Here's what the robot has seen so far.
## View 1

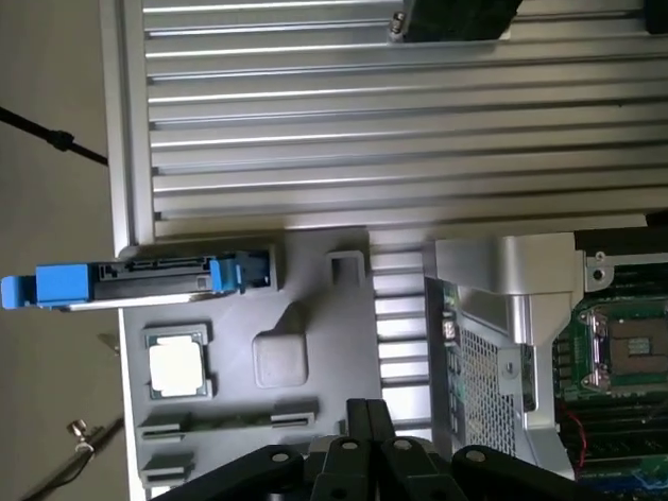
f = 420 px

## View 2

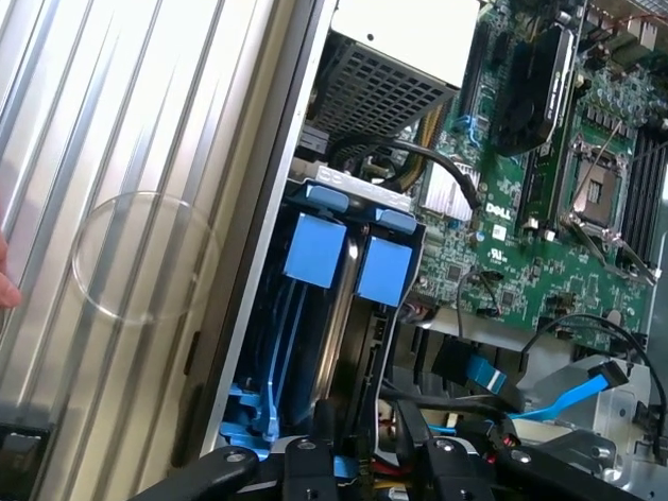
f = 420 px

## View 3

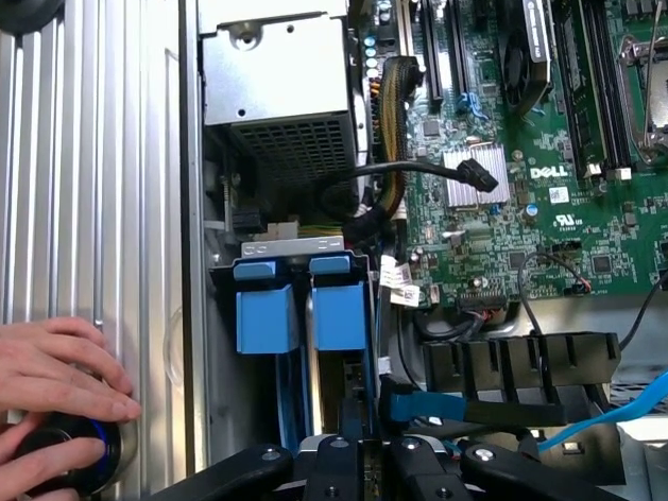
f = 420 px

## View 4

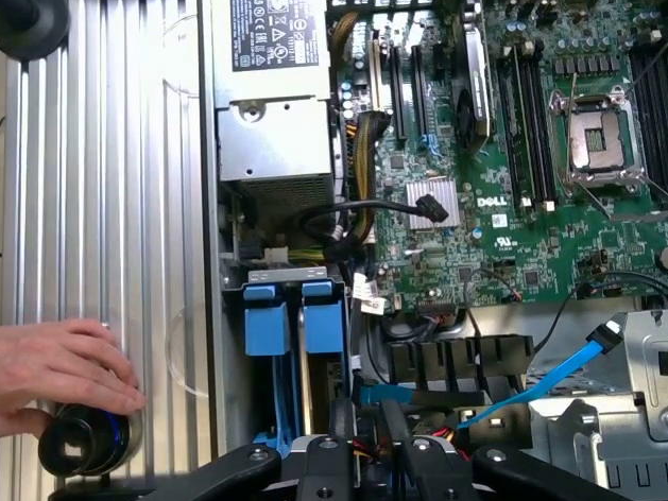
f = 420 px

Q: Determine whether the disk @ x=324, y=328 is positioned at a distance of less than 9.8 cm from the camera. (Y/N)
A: N
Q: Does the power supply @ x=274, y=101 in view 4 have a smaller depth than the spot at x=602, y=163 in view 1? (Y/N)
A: Y
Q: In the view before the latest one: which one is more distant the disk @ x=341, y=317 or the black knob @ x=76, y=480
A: black knob
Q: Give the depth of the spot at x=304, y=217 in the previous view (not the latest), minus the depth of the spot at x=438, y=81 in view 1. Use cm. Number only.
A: -5.3
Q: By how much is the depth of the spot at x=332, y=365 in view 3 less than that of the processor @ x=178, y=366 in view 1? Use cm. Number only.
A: 17.0
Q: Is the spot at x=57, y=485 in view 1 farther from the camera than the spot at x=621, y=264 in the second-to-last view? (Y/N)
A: Y
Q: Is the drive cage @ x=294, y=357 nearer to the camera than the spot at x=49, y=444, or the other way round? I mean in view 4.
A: drive cage @ x=294, y=357
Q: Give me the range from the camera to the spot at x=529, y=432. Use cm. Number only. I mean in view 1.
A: 21.4
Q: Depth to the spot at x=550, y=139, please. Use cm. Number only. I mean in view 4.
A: 38.5
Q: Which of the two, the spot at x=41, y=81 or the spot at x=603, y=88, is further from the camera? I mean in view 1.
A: spot at x=41, y=81
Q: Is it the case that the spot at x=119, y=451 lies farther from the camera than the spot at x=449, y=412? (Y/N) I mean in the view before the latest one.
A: Y
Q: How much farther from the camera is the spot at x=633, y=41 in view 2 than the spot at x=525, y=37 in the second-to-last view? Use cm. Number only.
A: 13.4
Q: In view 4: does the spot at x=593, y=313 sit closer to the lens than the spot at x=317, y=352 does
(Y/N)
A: N
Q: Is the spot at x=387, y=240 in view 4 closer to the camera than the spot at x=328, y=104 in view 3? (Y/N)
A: N
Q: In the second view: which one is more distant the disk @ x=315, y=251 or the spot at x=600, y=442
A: spot at x=600, y=442
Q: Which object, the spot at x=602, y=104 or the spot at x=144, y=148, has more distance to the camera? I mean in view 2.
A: spot at x=602, y=104
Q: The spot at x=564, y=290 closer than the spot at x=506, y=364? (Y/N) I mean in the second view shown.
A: N
